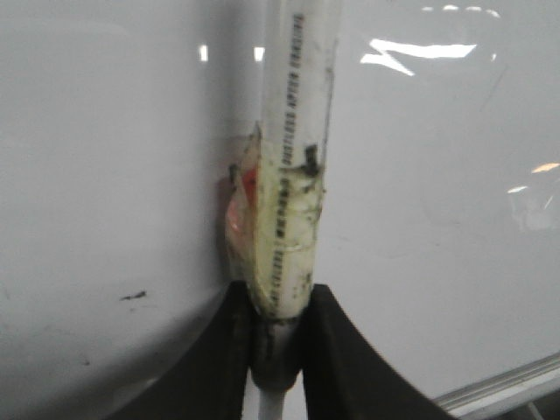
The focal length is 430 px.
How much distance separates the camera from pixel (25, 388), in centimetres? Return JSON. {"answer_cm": 11.5}
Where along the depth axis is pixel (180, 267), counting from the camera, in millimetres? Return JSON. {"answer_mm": 123}
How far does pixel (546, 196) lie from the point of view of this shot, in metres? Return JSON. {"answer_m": 0.176}
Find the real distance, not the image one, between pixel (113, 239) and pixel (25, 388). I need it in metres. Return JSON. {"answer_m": 0.046}
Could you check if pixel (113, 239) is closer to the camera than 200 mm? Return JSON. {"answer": true}
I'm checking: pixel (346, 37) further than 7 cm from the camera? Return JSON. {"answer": true}
